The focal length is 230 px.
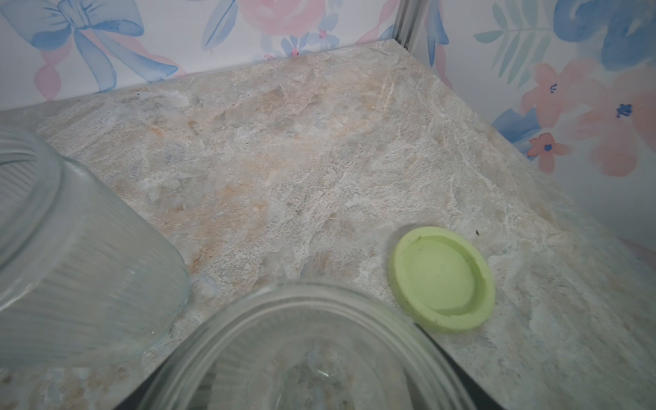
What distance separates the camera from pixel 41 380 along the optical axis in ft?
0.52

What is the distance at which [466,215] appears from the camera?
23.5cm

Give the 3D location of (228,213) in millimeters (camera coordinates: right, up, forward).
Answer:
(-86, -8, 231)

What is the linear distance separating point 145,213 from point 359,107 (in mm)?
287

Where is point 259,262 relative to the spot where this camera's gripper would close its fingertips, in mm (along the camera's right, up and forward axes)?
(-49, 3, 110)

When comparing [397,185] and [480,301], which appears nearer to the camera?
[480,301]

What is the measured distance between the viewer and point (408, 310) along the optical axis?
0.18m

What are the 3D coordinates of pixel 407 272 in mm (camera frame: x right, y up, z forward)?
(80, -54, 195)

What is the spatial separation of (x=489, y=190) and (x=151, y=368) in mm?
344

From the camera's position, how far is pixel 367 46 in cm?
42.4

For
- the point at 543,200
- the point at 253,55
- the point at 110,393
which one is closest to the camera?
the point at 110,393

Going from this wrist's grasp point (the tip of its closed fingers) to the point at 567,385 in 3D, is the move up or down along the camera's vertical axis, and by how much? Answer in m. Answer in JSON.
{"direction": "down", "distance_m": 0.069}

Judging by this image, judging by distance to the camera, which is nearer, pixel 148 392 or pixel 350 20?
pixel 148 392

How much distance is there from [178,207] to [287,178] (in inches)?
4.50

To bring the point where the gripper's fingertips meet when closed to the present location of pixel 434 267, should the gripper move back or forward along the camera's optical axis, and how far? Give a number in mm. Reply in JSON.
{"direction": "forward", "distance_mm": 103}

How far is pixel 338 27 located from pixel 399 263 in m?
0.41

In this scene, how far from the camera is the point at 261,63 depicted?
0.40m

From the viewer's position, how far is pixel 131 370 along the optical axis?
0.16 meters

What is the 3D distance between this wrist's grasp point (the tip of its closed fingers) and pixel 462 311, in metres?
0.15

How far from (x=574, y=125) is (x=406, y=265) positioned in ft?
0.88

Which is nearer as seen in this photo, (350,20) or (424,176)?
(424,176)

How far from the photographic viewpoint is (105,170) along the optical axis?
25.8 centimetres

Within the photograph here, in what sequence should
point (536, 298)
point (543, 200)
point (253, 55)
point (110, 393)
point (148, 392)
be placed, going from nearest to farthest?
point (148, 392)
point (110, 393)
point (536, 298)
point (543, 200)
point (253, 55)

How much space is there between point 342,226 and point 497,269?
14.3 centimetres

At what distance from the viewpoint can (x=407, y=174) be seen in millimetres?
262

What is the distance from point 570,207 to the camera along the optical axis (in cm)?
24.1

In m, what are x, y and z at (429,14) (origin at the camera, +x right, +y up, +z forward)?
(0.201, 0.307, 0.396)
